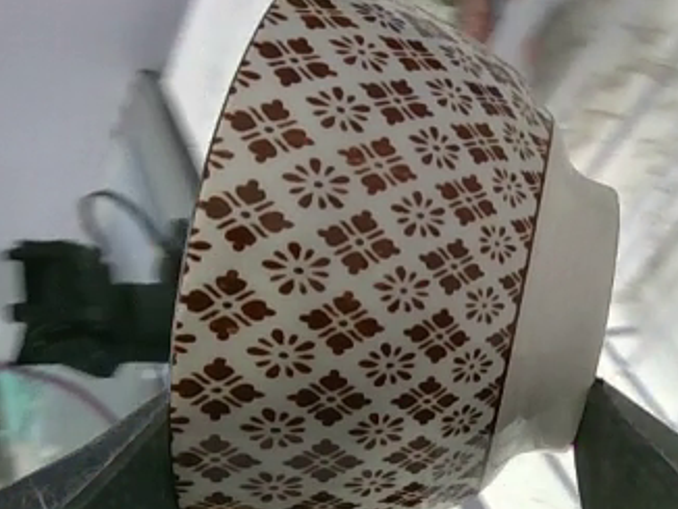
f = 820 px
in the picture how much farther away pixel (157, 44) is than pixel (600, 499)
Give it in centimeters. 72 centimeters
Estimate the distance between the camera and pixel (406, 152). Give it in centimeters. 12 centimeters
Which is further off, pixel (152, 231) or pixel (294, 487)? pixel (152, 231)
is the camera less than 23 centimeters away from pixel (444, 379)
(yes/no) yes
Pixel (444, 379) is how far from pixel (406, 152)? Give it in centimeters. 3 centimeters
